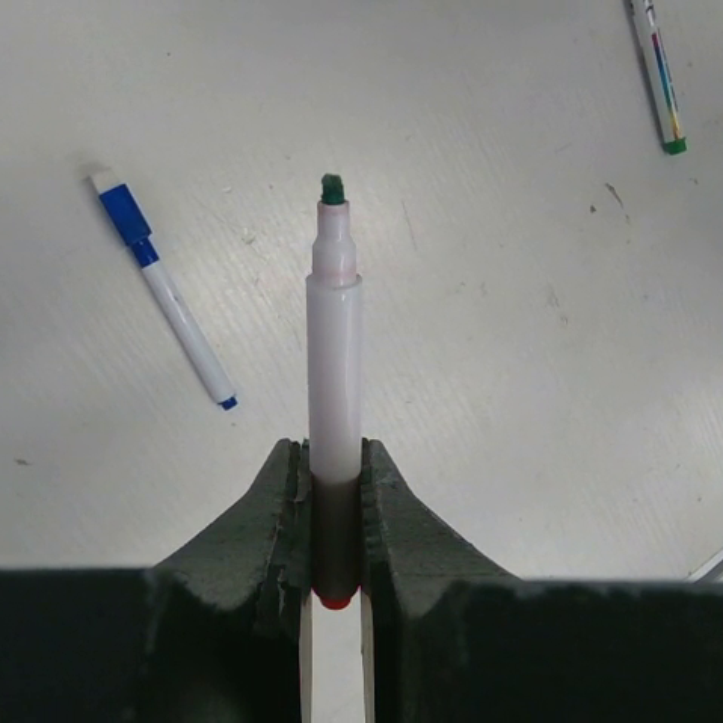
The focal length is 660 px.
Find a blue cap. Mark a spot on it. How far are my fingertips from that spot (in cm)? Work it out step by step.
Where the fingertips would meet: pixel (340, 448), depth ≈ 14.9 cm
Blue cap: pixel (118, 198), depth ≈ 26.2 cm
Forward = object depth − fingertip depth = 26.2 − 14.9 = 11.3 cm
Right of the fingertips ≈ -9.0 cm
Down from the fingertips ≈ -8.6 cm
Total distance = √(forward² + right² + down²) = √(11.3² + (-9.0)² + (-8.6)²) = 16.8 cm
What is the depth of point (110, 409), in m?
0.281
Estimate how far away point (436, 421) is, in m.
0.332
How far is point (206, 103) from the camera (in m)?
0.279
